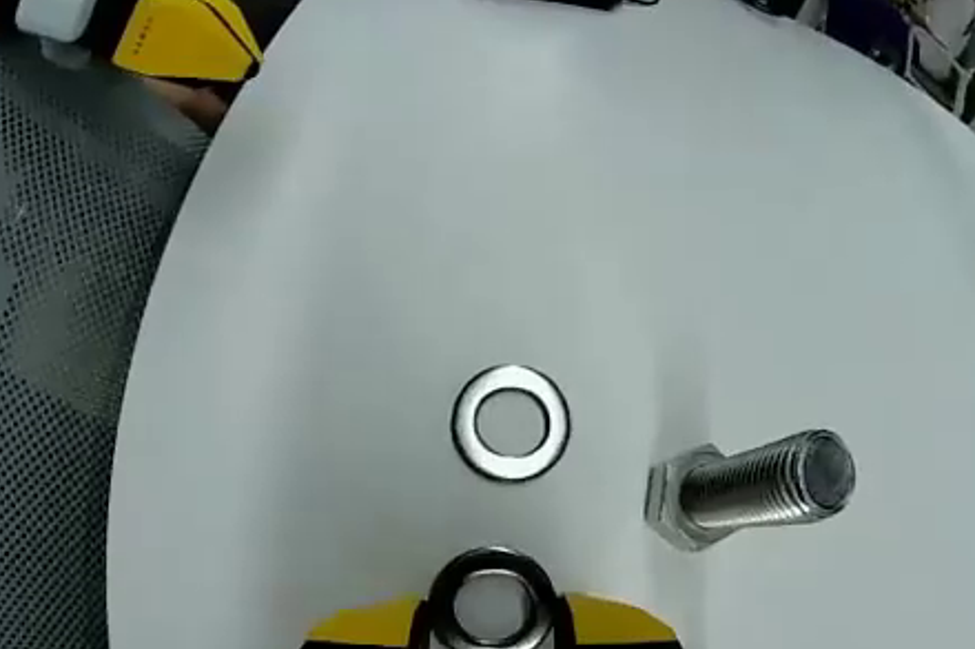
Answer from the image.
Q: what is distance of the washer at pixel (501, 379) to the camera
Answer in cm. A rough figure will do. Spell it out.
A: Fourteen centimetres.
Q: For a two-finger grasp, how wide is the washer at pixel (501, 379)? Answer in cm. A rough figure will do. Spell it out.
A: Three centimetres.
